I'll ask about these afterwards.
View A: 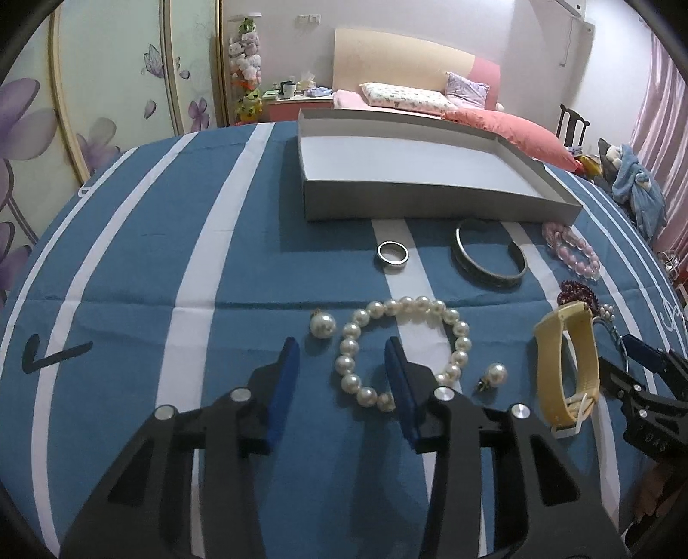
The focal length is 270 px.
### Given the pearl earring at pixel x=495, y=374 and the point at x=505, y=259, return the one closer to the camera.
pearl earring at pixel x=495, y=374

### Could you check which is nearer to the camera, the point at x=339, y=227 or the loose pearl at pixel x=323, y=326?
loose pearl at pixel x=323, y=326

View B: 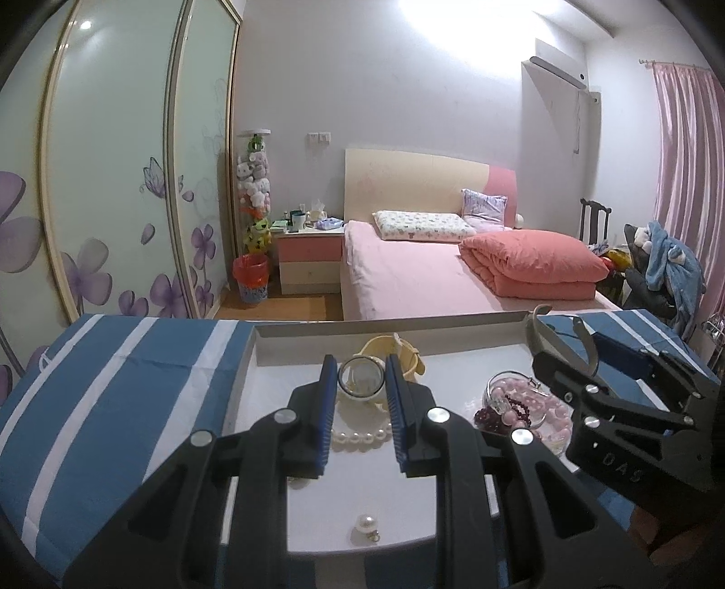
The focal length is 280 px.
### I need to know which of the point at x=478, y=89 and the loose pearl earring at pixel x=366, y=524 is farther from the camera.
point at x=478, y=89

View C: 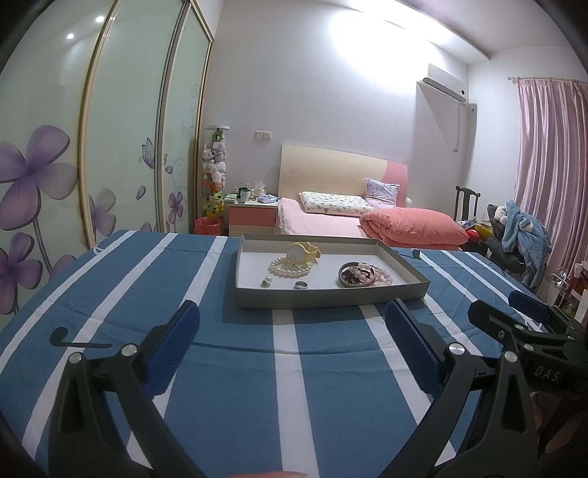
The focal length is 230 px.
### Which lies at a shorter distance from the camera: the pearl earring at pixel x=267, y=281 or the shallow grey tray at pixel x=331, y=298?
shallow grey tray

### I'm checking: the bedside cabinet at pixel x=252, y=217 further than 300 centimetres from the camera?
No.

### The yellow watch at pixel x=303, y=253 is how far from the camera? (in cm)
41.1

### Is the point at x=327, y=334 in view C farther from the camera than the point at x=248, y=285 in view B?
No.

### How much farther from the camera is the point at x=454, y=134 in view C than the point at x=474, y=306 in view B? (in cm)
125.5

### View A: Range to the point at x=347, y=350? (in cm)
12.4

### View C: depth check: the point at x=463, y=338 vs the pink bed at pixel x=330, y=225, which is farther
pink bed at pixel x=330, y=225

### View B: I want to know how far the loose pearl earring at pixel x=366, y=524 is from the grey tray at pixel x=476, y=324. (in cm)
24.2

